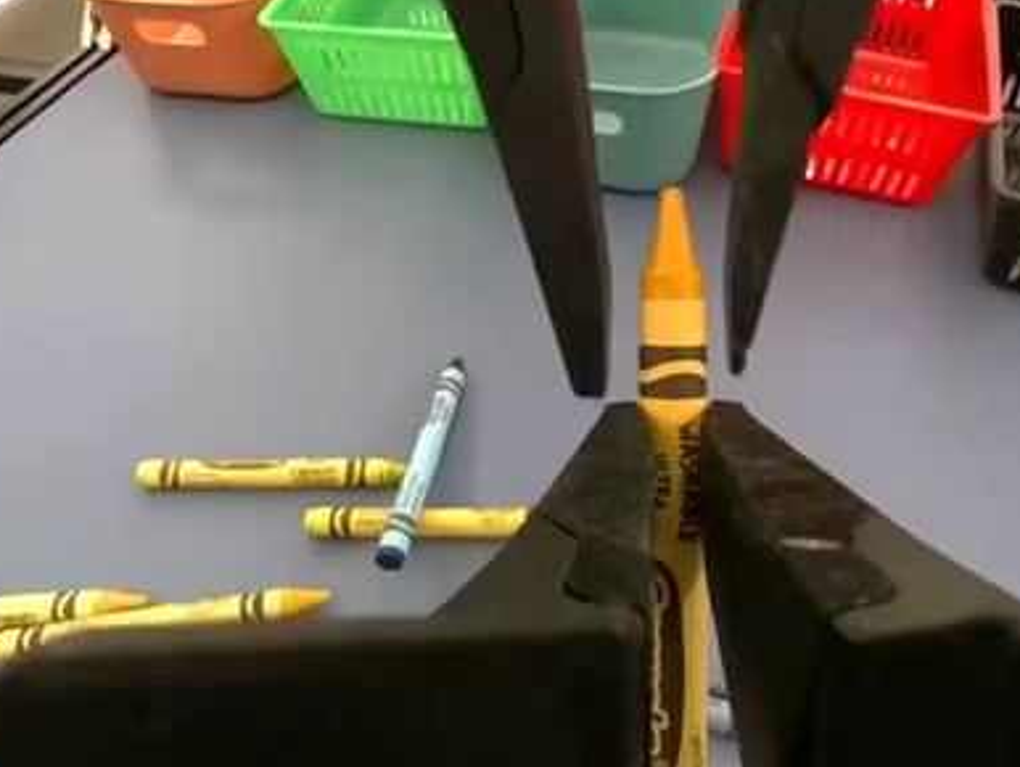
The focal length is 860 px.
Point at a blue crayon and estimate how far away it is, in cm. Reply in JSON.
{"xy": [450, 384], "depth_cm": 29.9}
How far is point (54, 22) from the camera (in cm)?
207.7
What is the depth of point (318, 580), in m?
0.257
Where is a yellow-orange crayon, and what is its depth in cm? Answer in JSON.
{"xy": [344, 472], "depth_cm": 27.7}
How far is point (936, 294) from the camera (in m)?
0.342
